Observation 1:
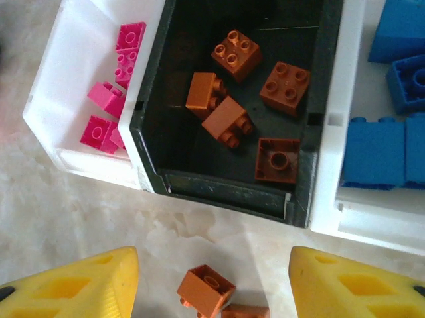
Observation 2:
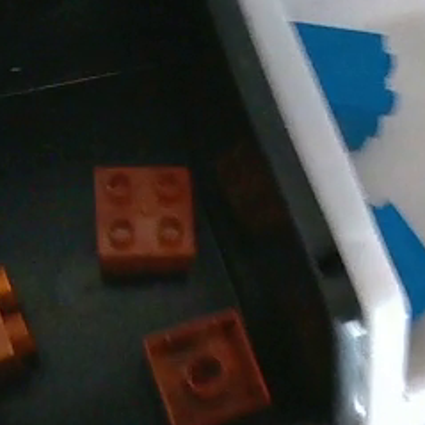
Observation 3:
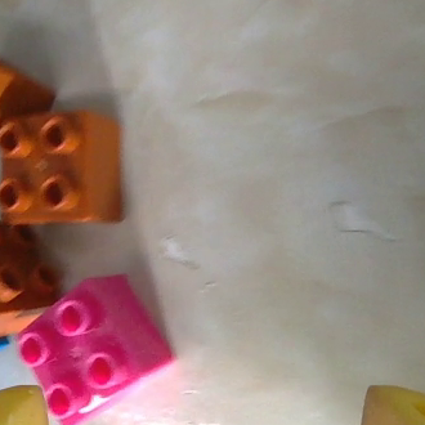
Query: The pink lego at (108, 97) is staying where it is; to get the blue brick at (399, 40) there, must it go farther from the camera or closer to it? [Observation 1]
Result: farther
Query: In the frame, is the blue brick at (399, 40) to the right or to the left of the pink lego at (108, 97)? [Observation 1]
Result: right
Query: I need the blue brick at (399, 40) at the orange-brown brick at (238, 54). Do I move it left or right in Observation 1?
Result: left
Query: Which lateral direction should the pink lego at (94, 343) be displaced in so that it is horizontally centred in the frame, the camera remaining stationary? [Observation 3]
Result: right
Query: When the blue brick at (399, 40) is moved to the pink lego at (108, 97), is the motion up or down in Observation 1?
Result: down
